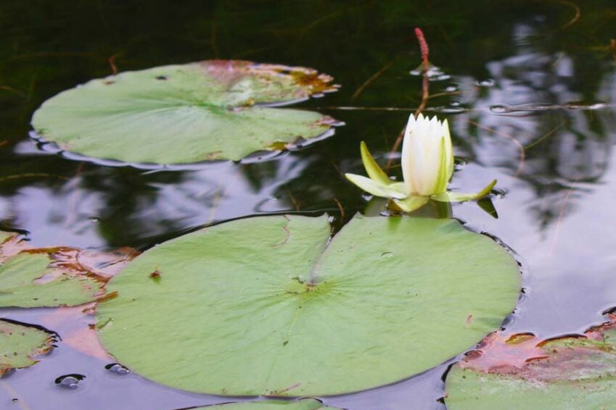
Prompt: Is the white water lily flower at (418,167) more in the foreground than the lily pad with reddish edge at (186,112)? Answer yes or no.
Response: yes

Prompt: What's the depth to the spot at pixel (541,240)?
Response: 588 mm

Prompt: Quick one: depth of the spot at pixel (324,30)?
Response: 920 mm

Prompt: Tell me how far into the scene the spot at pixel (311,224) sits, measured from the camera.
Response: 598 mm

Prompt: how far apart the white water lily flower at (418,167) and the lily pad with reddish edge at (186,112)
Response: 199 mm

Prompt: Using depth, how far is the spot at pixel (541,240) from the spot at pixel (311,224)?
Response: 125 mm

